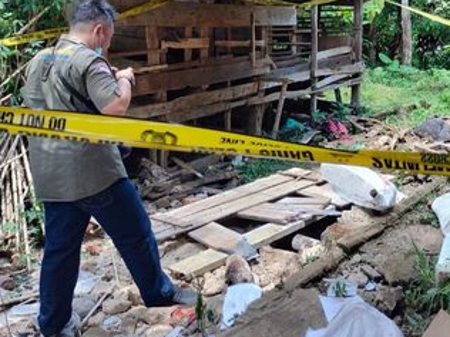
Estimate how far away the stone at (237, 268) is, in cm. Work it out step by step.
Opposite edges: (236, 254), (236, 284)
True size ≈ 21.6 cm
Apparent size = 284 − 254 = 30 px
Focal length ≈ 620 px
Distance from the camera = focal length × true size / apparent size = 620 × 21.6 / 30 = 446.4 cm
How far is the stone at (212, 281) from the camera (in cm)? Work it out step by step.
Opposite edges: (215, 269), (215, 295)
True size ≈ 18.7 cm
Apparent size = 295 − 269 = 26 px
Distance from the camera = focal length × true size / apparent size = 620 × 18.7 / 26 = 445.9 cm
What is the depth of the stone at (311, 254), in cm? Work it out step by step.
Opposite edges: (298, 259), (324, 246)
True size ≈ 21.8 cm
Apparent size = √((324 − 298)² + (259 − 246)²) = 29 px
Distance from the camera = focal length × true size / apparent size = 620 × 21.8 / 29 = 466.1 cm
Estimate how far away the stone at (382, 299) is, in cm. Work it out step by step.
Opposite edges: (361, 295), (404, 295)
True size ≈ 24.1 cm
Apparent size = 404 − 361 = 43 px
Distance from the camera = focal length × true size / apparent size = 620 × 24.1 / 43 = 347.5 cm
